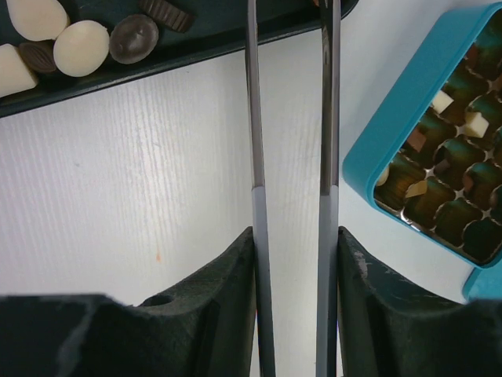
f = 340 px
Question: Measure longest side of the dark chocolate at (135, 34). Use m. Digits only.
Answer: 0.036

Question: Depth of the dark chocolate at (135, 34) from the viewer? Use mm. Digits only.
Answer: 221

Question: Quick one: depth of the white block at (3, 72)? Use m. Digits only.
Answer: 0.212

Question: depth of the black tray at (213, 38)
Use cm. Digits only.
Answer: 24.4

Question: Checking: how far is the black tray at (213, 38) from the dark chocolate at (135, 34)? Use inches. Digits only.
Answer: 2.0

